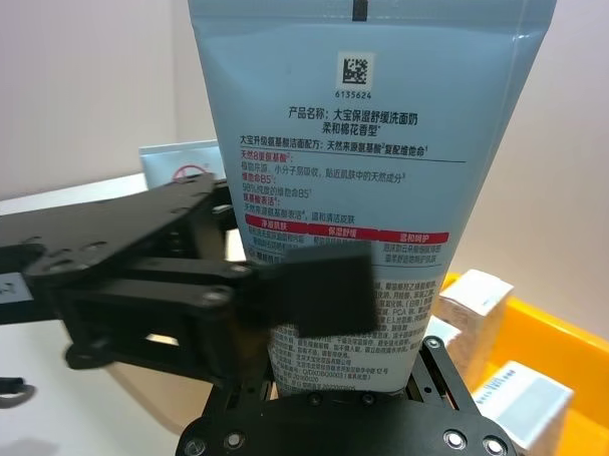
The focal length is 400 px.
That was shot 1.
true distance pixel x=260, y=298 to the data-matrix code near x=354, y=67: 6 cm
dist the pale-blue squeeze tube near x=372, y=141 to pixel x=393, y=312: 5 cm
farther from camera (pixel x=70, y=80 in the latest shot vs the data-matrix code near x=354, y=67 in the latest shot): pixel x=70, y=80 in the latest shot
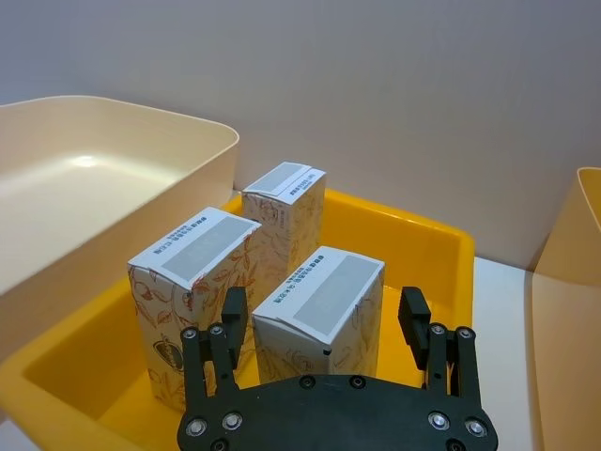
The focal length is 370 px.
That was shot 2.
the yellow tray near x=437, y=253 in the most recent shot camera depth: 29 cm
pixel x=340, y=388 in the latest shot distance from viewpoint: 12 cm
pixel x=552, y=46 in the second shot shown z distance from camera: 29 cm
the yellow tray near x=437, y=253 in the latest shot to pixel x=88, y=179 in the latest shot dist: 39 cm
